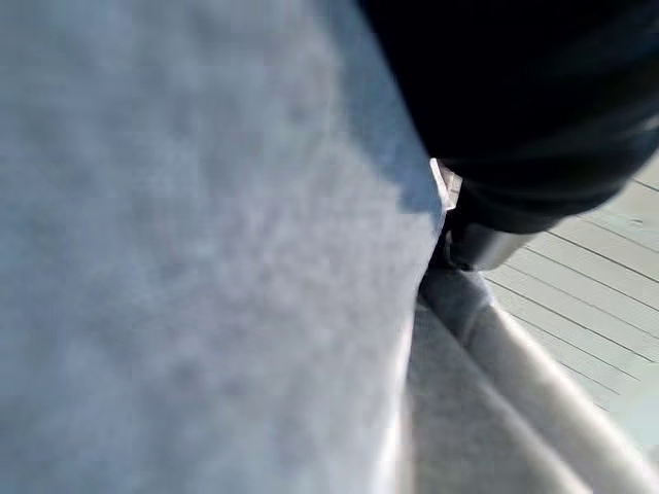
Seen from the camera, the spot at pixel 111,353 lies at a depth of 5 cm.
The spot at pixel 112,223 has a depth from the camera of 5 cm.
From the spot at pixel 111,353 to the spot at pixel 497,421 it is 7 cm.
